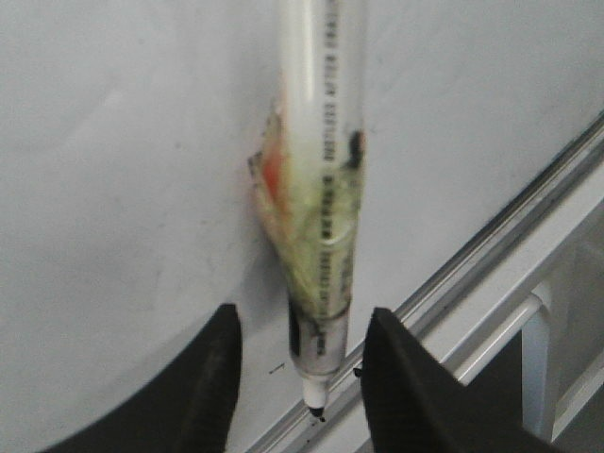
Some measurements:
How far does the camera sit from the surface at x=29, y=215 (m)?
0.085
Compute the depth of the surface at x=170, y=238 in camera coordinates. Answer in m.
0.104
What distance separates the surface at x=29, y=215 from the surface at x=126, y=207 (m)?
0.017
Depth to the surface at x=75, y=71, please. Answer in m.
0.078
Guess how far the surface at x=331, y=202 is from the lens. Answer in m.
0.089
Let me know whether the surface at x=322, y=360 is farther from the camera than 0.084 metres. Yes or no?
yes
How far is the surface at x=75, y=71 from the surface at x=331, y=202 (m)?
0.050
